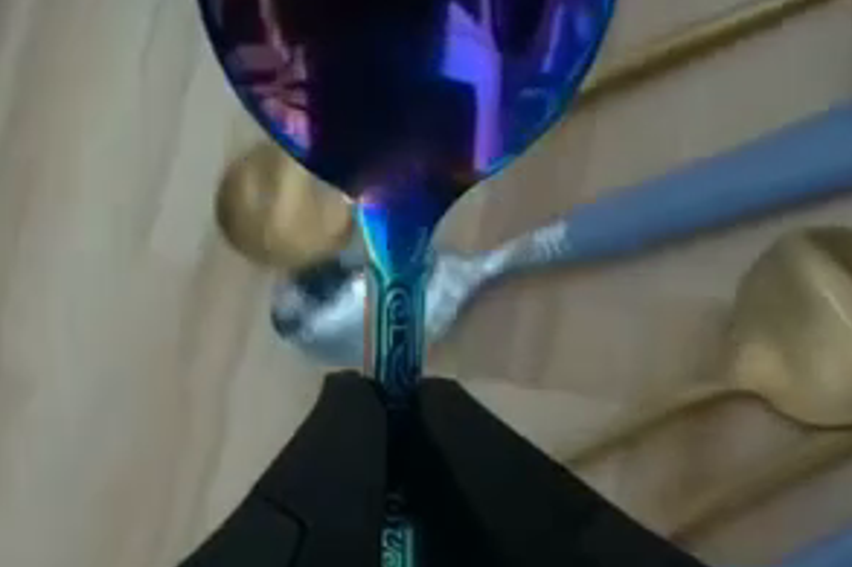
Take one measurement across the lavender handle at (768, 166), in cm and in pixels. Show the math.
Real size ≈ 1.6 cm
Opposite edges: (761, 138), (780, 209)
Size in the image = sqrt((780 - 761)^2 + (209 - 138)^2) = 73 px
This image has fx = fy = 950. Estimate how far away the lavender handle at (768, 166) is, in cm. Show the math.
Depth = focal length * real size / size in the image = 950 * 1.6 / 73 = 20.8 cm
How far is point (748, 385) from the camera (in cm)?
20.2
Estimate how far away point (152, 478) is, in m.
0.285
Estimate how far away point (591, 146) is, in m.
0.237
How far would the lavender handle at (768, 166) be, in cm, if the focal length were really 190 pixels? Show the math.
Depth = focal length * real size / size in the image = 190 * 1.6 / 73 = 4.2 cm
